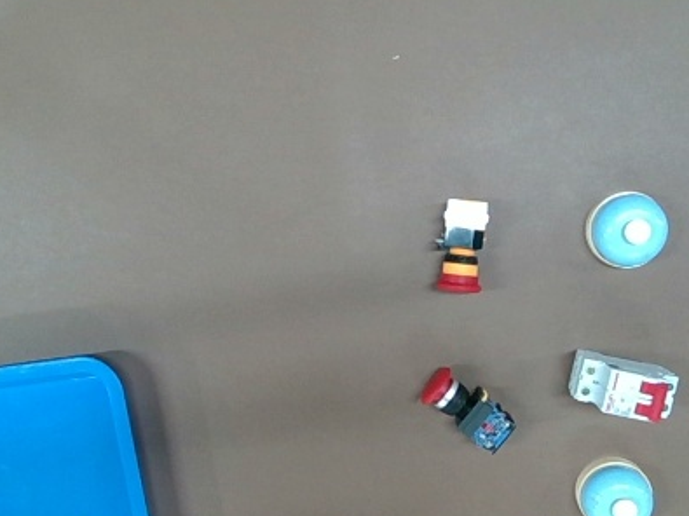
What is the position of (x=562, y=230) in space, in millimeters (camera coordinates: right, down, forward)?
(185, -23, 565)

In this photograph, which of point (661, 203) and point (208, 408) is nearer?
point (661, 203)

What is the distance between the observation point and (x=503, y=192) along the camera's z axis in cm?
57.0

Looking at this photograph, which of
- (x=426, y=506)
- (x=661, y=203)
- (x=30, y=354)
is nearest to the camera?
(x=661, y=203)

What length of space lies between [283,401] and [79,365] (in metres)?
0.181

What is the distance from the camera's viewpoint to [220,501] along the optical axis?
62.8 centimetres

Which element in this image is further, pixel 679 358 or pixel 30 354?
pixel 30 354

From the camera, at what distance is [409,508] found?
602 millimetres

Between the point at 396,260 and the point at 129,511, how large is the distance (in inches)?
13.71

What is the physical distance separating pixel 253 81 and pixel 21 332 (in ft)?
1.045

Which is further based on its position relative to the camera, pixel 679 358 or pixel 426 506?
pixel 426 506

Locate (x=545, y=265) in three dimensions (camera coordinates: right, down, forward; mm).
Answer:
(172, 7, 569)

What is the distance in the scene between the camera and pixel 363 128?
0.584 m

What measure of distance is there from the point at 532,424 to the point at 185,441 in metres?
0.318

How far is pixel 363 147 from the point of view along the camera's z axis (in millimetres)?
585

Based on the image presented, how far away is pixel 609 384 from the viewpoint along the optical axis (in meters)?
0.507

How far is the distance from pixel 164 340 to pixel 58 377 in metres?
0.108

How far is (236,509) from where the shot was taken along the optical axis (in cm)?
62.7

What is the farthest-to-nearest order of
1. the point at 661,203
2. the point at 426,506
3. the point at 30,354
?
the point at 30,354, the point at 426,506, the point at 661,203

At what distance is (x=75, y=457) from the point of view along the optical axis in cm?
64.2

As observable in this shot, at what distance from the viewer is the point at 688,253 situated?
55.1 cm

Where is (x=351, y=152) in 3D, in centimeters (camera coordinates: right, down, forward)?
(0.7, -9.0, 58.7)

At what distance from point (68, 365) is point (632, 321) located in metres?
0.491
